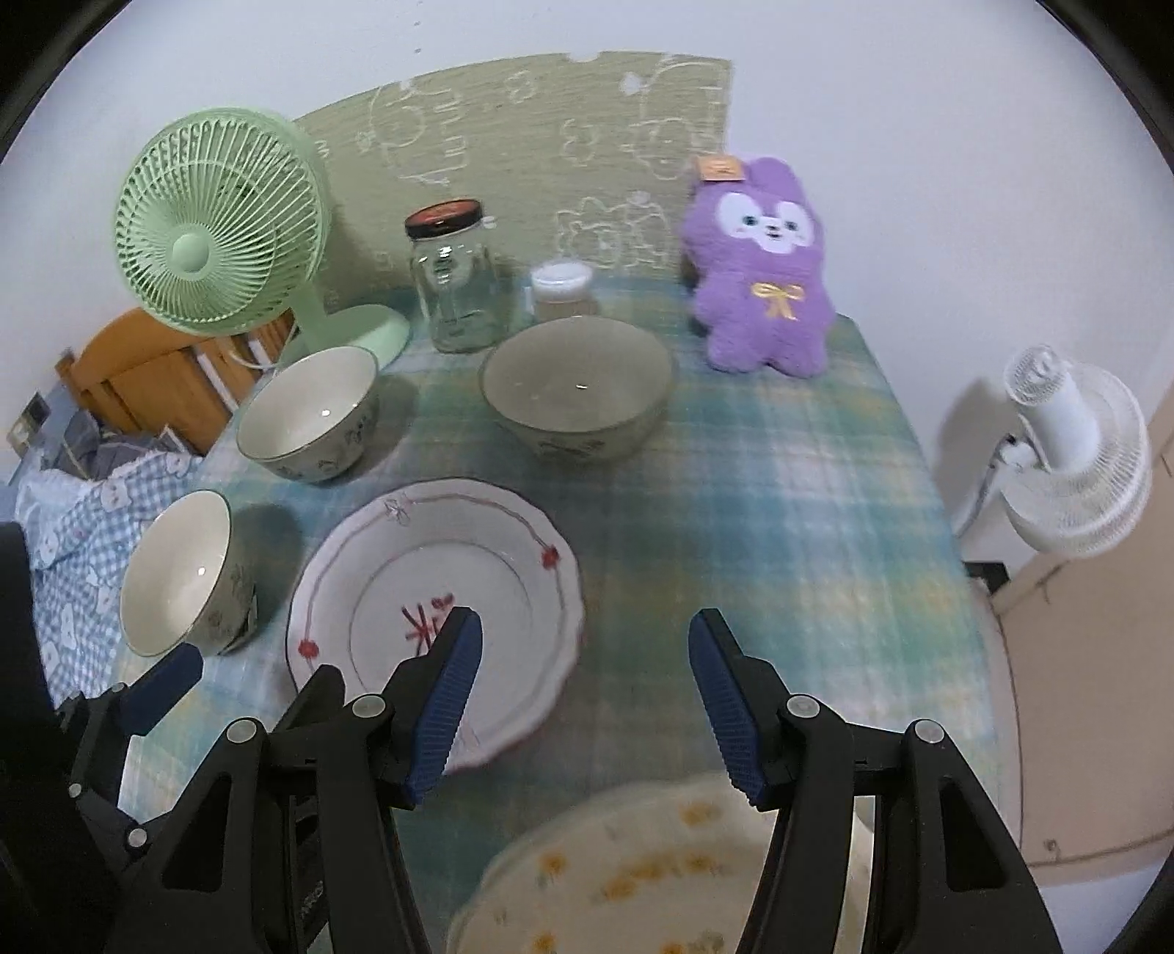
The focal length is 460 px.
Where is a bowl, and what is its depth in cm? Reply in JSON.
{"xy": [585, 385], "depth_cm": 32.3}
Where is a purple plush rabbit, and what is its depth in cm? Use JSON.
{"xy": [752, 236], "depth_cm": 31.5}
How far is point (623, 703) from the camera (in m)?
0.222
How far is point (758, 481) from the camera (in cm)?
30.4
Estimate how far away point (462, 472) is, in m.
0.323
